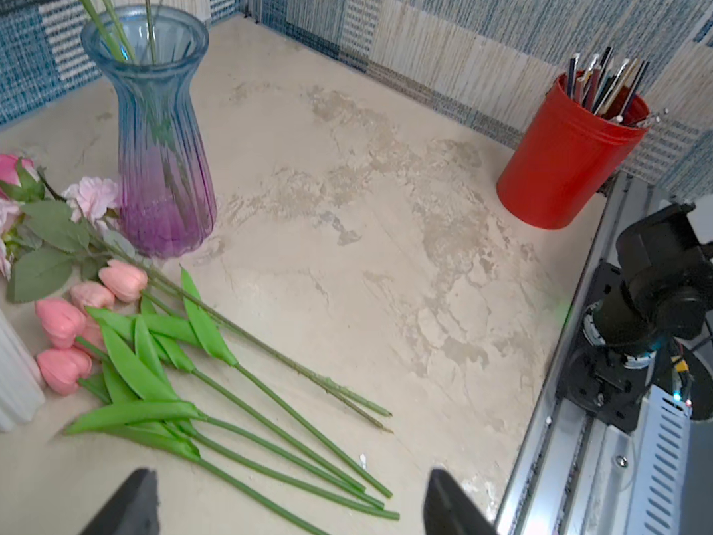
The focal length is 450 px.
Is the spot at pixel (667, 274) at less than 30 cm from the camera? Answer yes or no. no
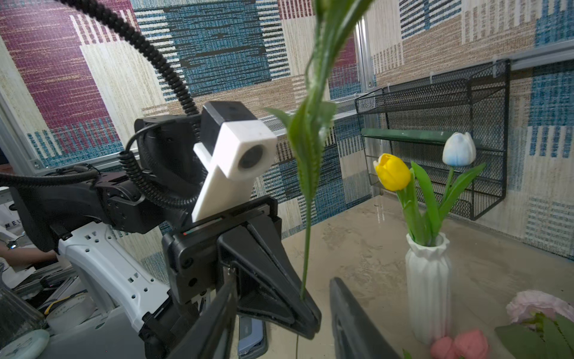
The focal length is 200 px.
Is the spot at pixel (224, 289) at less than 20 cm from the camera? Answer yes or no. yes
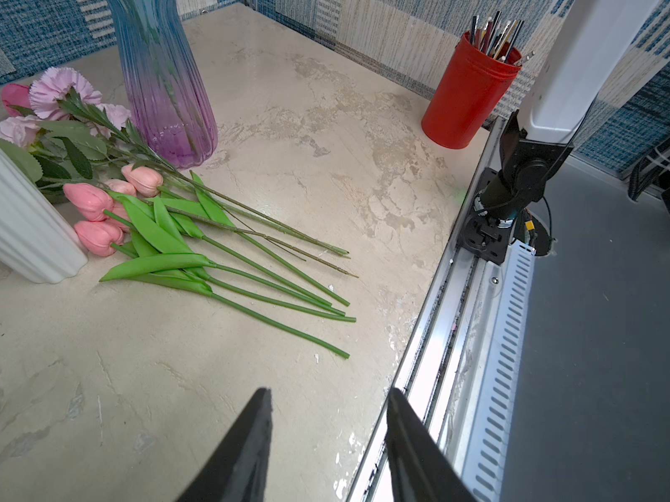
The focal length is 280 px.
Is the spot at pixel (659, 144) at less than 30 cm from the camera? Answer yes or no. no
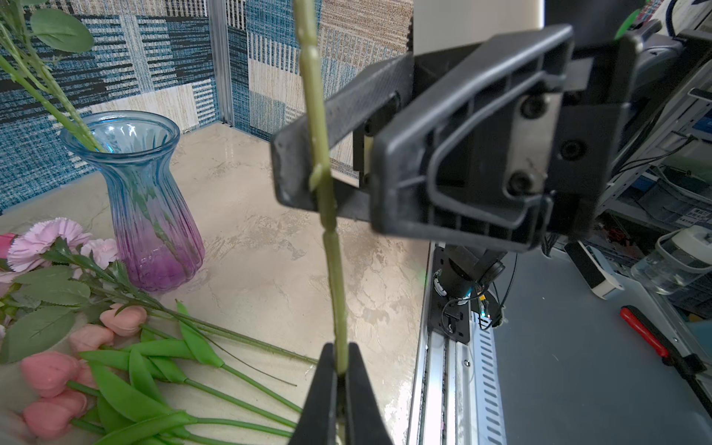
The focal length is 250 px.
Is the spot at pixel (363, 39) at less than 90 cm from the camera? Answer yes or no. yes
